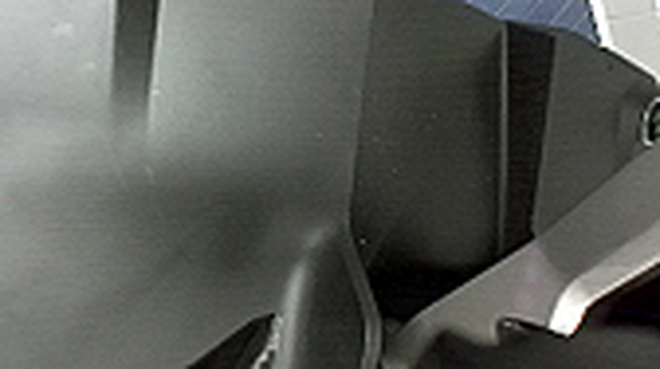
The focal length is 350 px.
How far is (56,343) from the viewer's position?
16.2 centimetres

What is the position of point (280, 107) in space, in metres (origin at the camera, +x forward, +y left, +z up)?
(0.197, 0.025, 0.048)

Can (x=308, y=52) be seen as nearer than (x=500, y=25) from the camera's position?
Yes

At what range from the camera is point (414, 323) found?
18.3cm

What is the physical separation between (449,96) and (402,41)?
0.06 meters

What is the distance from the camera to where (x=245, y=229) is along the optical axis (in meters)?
0.19

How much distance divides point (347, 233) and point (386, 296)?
0.08 metres

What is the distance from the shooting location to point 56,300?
160 millimetres

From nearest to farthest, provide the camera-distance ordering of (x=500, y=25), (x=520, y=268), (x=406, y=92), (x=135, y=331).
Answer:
(x=520, y=268) → (x=135, y=331) → (x=406, y=92) → (x=500, y=25)

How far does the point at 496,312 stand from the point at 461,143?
0.593 ft

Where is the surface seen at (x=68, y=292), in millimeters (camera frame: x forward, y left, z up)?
(162, 118, -45)

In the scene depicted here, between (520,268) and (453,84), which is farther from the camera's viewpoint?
(453,84)

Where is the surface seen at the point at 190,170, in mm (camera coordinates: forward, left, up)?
(180, 68, 12)

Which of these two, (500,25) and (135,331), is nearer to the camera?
(135,331)

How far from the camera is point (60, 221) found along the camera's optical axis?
15.8 cm

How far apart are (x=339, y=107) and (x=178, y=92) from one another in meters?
0.09

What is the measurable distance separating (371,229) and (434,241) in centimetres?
6.4

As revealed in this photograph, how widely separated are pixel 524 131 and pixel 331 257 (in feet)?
0.73

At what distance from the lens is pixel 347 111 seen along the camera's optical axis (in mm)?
215

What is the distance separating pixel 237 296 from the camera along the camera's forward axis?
196 mm

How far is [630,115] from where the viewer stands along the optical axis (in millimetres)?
357

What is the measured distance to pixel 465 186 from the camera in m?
0.30

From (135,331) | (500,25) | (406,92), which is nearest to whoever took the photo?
(135,331)
